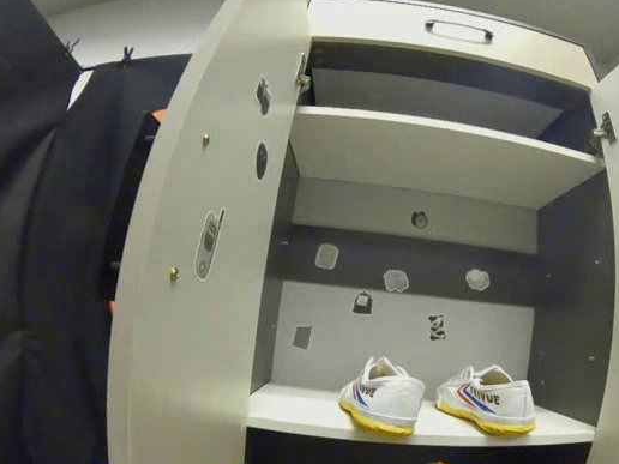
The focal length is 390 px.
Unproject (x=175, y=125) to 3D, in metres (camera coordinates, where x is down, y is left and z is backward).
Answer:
(-0.069, 0.072, -0.195)

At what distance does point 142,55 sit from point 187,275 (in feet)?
4.319

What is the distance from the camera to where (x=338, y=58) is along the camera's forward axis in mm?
591

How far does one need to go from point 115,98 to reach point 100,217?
46.2cm

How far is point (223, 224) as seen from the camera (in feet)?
0.925

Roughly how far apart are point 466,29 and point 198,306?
0.630 meters

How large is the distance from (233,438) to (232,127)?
328 millimetres

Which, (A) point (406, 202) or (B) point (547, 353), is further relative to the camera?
(A) point (406, 202)

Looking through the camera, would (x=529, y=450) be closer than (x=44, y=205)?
Yes

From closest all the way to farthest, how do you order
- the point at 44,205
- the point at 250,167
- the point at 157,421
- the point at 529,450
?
the point at 157,421 < the point at 250,167 < the point at 529,450 < the point at 44,205

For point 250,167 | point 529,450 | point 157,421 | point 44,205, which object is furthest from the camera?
point 44,205

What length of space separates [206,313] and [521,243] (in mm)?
629

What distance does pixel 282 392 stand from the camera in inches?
21.31

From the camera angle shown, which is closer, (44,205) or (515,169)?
(515,169)

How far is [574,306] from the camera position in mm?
486

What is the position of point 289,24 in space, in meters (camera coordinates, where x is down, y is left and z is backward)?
(-0.284, 0.027, -0.396)

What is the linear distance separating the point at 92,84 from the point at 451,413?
4.630ft

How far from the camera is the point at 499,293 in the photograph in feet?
2.108

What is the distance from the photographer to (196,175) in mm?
223

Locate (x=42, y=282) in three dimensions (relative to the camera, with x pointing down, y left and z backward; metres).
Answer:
(0.103, 0.654, -0.769)

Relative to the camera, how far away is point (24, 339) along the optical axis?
2.247 ft

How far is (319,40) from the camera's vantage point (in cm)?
54.9

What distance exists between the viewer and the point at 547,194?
593mm
